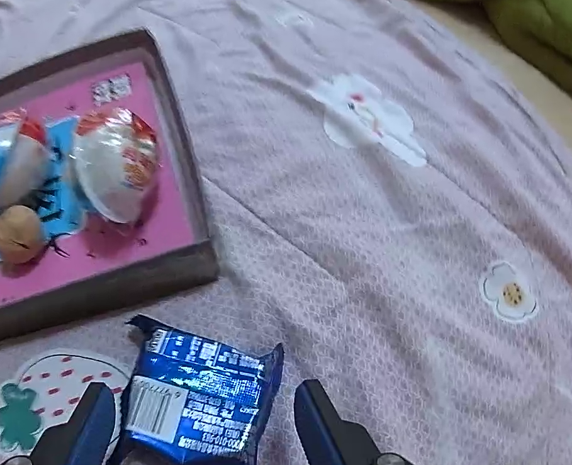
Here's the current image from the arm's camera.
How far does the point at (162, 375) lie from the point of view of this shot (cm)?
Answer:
13.4 centimeters
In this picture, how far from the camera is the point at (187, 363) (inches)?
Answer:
5.5 inches
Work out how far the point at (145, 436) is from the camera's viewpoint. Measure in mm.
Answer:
118 millimeters
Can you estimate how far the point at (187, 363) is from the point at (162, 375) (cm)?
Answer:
1.1 centimeters
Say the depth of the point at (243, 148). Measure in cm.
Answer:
23.8 centimeters
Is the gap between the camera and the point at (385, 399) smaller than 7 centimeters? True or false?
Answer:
false
